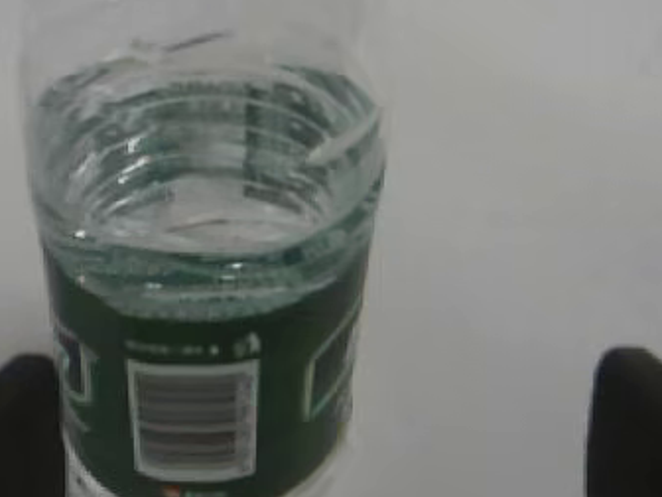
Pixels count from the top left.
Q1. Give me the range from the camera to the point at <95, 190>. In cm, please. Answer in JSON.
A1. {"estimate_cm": 15.1}

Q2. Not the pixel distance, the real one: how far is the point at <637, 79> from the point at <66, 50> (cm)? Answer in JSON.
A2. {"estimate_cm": 20.4}

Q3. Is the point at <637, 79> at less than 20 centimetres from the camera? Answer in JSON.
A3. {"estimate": false}

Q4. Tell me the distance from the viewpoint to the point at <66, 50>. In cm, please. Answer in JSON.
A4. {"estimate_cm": 33.5}

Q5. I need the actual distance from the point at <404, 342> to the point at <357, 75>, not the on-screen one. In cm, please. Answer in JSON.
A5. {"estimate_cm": 12.0}

